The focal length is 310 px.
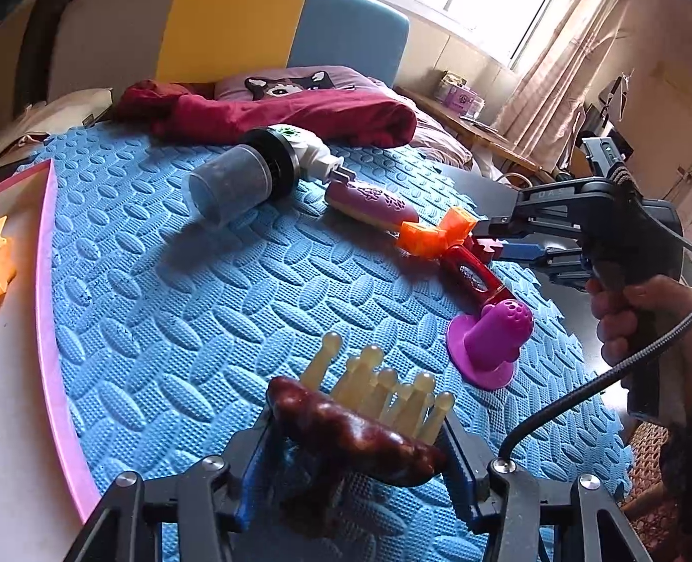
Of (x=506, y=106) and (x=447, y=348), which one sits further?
(x=506, y=106)

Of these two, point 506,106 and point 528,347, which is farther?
point 506,106

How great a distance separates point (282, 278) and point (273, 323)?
33mm

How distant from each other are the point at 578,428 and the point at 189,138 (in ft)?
1.406

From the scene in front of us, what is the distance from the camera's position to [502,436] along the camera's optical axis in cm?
14.3

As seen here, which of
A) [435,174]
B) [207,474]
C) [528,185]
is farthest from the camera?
[528,185]

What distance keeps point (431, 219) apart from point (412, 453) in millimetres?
252

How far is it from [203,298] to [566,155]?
6.618ft

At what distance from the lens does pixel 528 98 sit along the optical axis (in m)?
1.210

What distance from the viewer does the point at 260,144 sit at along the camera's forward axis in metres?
0.183

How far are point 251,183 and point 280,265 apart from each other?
0.054 m

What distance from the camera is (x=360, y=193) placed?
0.221 meters

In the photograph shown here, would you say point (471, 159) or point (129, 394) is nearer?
point (129, 394)

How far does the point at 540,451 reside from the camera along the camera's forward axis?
14.2 cm

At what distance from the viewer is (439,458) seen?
7.8cm

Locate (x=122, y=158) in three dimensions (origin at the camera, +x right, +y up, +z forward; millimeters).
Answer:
(-212, 126, 220)

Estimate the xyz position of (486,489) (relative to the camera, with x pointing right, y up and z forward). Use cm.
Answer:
(3.6, -5.2, 6.0)

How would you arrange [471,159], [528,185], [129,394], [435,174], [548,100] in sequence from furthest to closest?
1. [548,100]
2. [528,185]
3. [471,159]
4. [435,174]
5. [129,394]

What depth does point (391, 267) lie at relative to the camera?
21.4 cm

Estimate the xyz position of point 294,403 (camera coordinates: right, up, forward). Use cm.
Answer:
(-1.4, -3.3, 7.9)

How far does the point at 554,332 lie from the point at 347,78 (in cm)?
71.0

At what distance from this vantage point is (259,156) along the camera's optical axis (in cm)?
17.7

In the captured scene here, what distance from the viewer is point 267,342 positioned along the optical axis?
5.62 inches
